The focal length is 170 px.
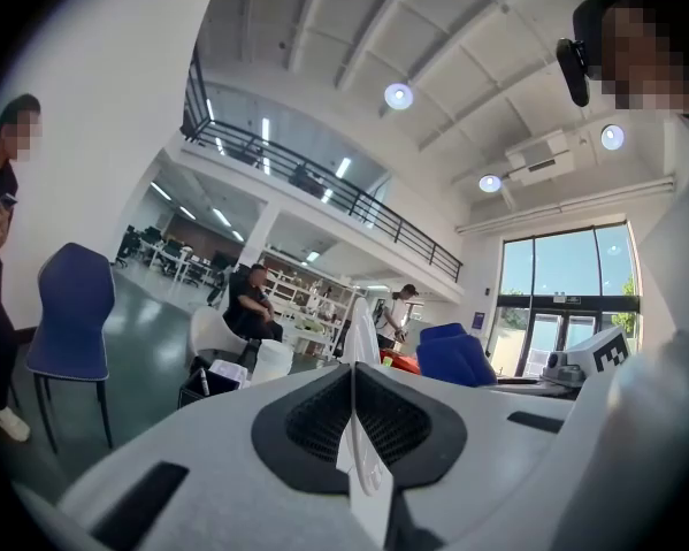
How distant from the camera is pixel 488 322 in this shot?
3.57 meters

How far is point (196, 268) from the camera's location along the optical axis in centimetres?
561.5

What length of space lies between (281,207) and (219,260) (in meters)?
5.20

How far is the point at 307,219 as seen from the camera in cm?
313.2

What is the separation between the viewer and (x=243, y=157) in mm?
3020

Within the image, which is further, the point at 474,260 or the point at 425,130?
the point at 474,260

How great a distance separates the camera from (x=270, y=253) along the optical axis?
311.2cm

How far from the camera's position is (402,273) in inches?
155.39

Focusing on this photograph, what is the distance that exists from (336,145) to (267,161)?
234.6 cm

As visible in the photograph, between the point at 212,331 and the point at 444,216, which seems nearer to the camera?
the point at 212,331

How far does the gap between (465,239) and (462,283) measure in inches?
64.36

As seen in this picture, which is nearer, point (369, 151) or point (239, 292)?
point (239, 292)

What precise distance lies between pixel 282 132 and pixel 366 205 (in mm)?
3957

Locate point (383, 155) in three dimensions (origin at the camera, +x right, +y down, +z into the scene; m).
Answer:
(1.016, -3.156, 4.009)

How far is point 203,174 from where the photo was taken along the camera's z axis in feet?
8.11

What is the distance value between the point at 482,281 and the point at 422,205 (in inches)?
109.37

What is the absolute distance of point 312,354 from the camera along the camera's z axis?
10.805 feet

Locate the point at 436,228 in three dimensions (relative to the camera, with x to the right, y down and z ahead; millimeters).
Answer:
(2760, -1429, 4786)

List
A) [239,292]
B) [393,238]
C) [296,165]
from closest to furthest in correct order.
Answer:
[239,292] < [296,165] < [393,238]

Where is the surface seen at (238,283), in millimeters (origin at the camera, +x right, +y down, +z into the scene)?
(-1252, 93, 1884)

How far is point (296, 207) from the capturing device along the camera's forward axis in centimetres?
305.7

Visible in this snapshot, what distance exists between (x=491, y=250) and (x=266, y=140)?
649.9 centimetres

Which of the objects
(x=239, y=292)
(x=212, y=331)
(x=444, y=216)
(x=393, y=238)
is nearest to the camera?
(x=212, y=331)
